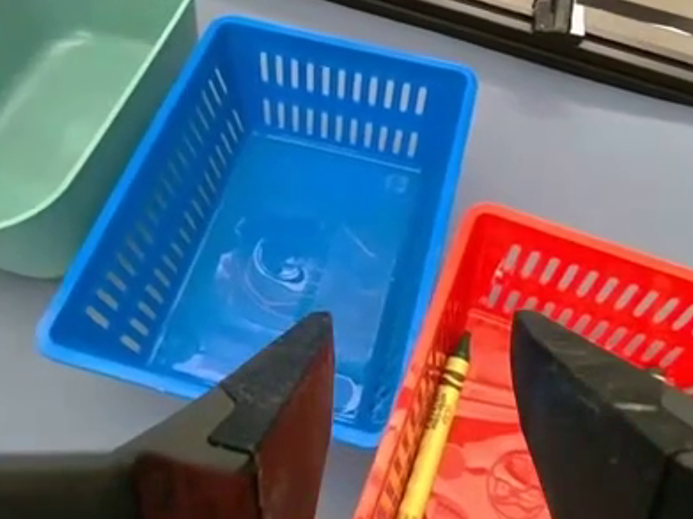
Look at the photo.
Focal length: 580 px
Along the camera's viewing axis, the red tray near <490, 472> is twenty-one centimetres out.
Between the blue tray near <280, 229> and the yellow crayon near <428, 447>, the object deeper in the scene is the blue tray.
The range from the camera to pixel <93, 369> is seventeen centimetres.
